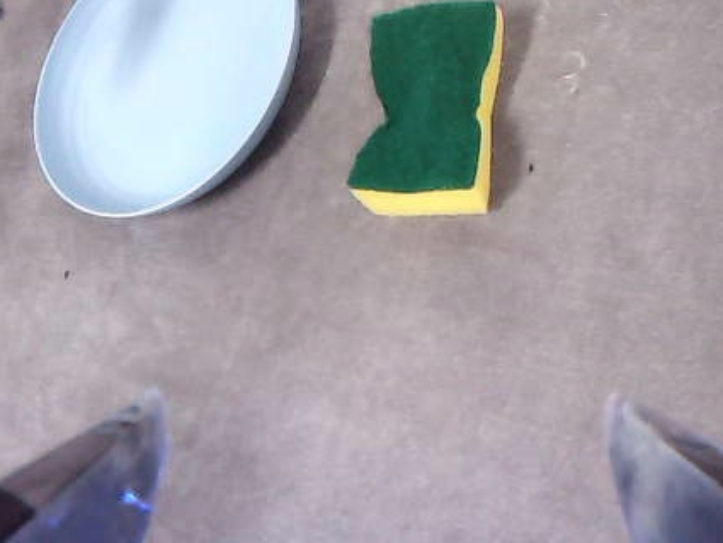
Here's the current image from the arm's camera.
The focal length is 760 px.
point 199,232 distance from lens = 44.8 cm
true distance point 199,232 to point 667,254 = 25.7 cm
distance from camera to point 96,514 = 8.7 cm
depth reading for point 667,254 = 32.3 cm
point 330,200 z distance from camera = 41.2 cm
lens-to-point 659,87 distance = 34.4 cm
